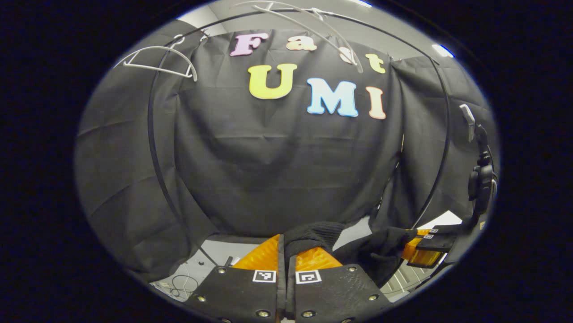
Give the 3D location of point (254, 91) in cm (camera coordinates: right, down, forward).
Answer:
(-17.9, -45.4, 69.6)

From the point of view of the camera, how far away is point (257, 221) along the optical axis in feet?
3.257

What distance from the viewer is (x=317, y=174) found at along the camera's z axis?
2.830 feet

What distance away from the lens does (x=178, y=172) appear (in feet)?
2.525

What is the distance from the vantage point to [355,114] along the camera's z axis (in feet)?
2.572

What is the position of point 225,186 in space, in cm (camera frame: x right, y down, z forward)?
(-38.4, 17.3, 84.6)

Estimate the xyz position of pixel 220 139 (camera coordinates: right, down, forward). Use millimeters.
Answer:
(-376, -153, 746)

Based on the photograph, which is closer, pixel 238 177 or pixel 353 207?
pixel 238 177

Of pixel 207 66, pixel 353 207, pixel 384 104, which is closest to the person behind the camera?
pixel 207 66

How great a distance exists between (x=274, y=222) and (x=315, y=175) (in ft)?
1.722

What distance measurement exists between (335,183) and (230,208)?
29.48 inches

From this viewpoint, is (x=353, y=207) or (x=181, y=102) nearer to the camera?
(x=181, y=102)

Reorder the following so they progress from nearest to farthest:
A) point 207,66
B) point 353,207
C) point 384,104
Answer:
1. point 207,66
2. point 384,104
3. point 353,207

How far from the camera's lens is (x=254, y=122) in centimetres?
74.4

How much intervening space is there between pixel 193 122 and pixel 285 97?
1.868 feet

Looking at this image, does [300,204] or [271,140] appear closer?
[271,140]

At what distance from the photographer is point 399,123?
2.366ft

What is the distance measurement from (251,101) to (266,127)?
0.620ft

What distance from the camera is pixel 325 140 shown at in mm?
798

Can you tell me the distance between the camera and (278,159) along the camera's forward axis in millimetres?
819

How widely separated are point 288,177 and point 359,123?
58.9 cm

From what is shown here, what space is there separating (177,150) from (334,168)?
101.3cm

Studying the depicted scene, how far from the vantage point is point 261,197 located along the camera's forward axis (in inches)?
35.53
